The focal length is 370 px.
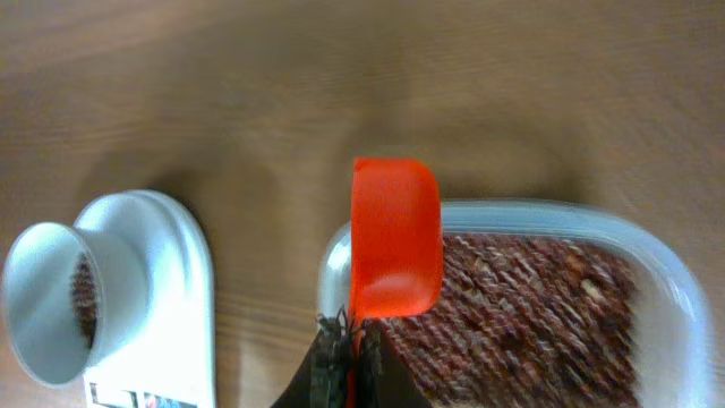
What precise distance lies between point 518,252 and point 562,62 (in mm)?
121

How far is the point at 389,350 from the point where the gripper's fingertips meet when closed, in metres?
0.022

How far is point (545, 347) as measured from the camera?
18.7cm

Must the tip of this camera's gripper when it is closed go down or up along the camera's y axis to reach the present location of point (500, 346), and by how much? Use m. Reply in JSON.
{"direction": "down", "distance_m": 0.041}

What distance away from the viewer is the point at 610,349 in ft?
0.574

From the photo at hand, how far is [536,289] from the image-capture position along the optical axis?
0.190 metres

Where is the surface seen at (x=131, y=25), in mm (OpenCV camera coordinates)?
(-230, -180, 369)

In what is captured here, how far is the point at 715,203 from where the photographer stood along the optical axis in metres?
0.191

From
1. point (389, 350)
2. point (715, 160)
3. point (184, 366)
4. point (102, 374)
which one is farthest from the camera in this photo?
point (102, 374)

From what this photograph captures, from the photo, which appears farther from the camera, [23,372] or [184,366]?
[23,372]

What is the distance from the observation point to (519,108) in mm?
229

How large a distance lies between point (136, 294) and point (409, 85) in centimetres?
25.6

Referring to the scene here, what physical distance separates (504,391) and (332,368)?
0.541 ft

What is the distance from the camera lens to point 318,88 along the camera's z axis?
0.932 ft

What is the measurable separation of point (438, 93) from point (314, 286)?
167mm

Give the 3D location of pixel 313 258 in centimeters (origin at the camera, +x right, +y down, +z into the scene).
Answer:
(-3.5, 4.3, 28.2)

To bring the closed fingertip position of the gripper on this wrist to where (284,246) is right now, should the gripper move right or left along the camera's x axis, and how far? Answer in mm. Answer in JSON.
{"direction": "left", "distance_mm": 59}

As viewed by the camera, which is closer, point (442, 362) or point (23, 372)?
point (442, 362)

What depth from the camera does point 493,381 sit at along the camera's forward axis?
0.637ft

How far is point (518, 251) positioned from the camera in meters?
0.192

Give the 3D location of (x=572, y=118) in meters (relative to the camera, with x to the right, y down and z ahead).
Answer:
(0.127, -0.050, 0.217)

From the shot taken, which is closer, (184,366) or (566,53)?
(566,53)

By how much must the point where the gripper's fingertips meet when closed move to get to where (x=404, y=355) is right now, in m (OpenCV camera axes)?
(0.025, 0.048, 0.105)

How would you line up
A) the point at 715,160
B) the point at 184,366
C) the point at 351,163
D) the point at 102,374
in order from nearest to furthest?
1. the point at 715,160
2. the point at 351,163
3. the point at 184,366
4. the point at 102,374

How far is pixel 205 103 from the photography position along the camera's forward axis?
32.8 cm

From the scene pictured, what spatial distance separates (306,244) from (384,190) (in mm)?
186

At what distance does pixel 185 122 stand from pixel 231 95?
0.186 feet
